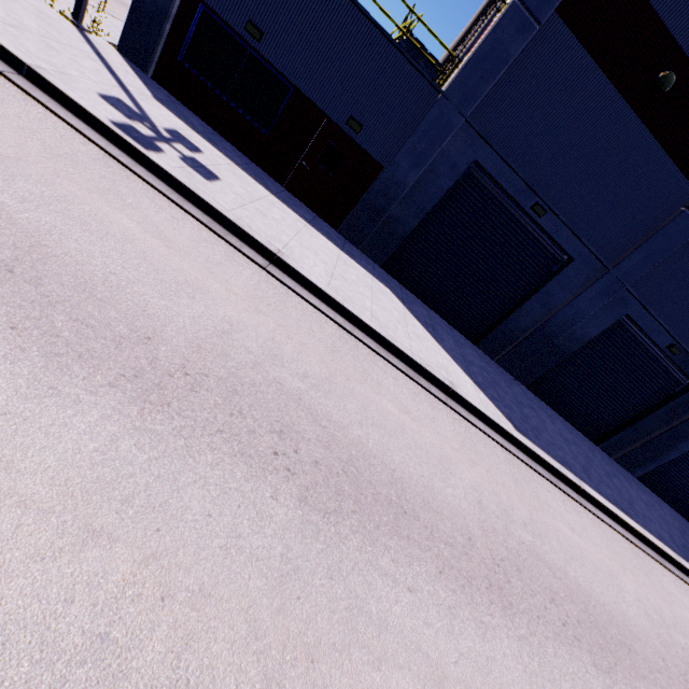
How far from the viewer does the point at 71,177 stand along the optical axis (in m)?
4.84

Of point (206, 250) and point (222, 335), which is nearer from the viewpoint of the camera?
point (222, 335)

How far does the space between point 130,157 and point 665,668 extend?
13.1m

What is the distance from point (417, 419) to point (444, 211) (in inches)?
321

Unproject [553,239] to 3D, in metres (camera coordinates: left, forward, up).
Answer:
(-7.07, 11.62, 3.54)

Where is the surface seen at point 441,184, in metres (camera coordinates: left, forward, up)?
(-3.12, 11.03, 5.12)

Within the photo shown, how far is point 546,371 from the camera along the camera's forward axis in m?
14.0

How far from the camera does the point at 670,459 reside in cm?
1569

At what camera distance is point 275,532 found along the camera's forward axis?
3.13 m

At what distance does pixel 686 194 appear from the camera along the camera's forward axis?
10.6 metres

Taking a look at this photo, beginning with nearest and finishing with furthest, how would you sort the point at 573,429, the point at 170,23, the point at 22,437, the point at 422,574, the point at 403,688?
the point at 22,437
the point at 403,688
the point at 422,574
the point at 170,23
the point at 573,429

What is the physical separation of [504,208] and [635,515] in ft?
35.8

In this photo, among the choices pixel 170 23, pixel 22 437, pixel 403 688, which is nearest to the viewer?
pixel 22 437

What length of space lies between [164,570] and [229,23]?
42.0ft

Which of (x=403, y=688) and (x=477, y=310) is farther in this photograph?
(x=477, y=310)

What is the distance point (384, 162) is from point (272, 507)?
10.7 metres

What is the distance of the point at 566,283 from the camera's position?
482 inches

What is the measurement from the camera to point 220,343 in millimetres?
4418

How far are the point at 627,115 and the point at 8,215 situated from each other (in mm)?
14146

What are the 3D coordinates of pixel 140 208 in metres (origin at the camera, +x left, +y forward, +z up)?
(3.21, 5.42, 2.14)

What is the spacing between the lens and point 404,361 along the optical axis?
7.91m

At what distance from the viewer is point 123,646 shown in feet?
6.66

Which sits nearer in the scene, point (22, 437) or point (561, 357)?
point (22, 437)
